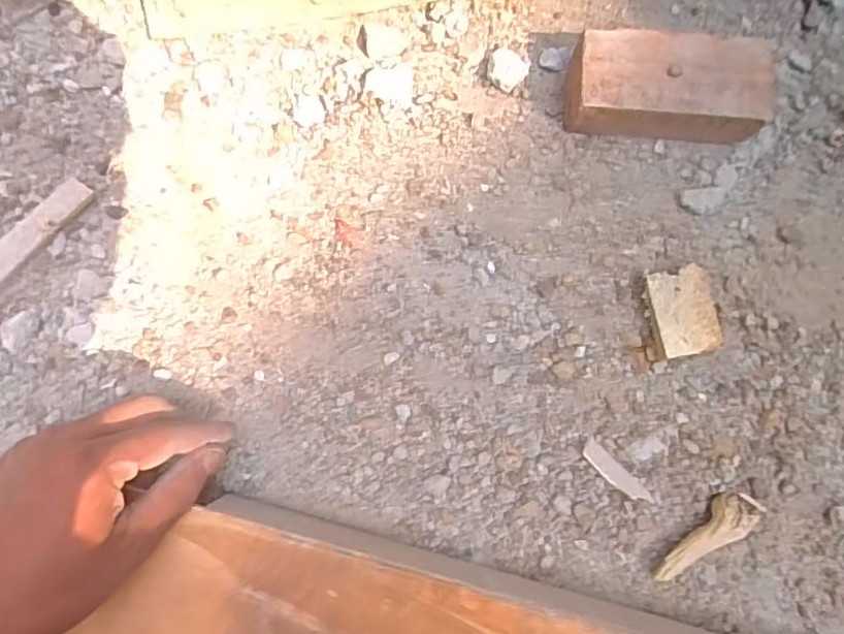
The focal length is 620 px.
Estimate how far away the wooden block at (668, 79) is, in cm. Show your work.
Edge pixels: (564, 81), (775, 96)
Real size ≈ 14.1 cm
Size in the image = √((775 − 564)² + (96 − 81)²) = 212 px
Depth = focal length × real size / size in the image = 620 × 14.1 / 212 = 41.2 cm
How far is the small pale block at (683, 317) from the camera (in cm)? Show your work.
Edge pixels: (680, 268), (700, 354)
Real size ≈ 5.7 cm
Size in the image = √((700 − 680)² + (354 − 268)²) = 88 px
Depth = focal length × real size / size in the image = 620 × 5.7 / 88 = 40.2 cm
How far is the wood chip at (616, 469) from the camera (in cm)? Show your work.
Edge pixels: (585, 442), (653, 503)
Real size ≈ 5.6 cm
Size in the image = √((653 − 585)² + (503 − 442)²) = 91 px
Depth = focal length × real size / size in the image = 620 × 5.6 / 91 = 38.2 cm
